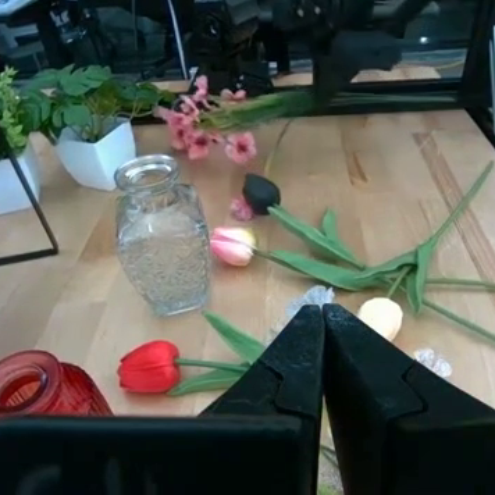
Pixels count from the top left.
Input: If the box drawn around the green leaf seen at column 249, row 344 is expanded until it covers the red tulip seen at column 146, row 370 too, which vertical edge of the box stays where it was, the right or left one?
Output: right
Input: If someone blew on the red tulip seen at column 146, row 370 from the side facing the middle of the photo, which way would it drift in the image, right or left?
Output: left
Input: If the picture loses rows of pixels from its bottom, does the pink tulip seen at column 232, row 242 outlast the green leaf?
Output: yes
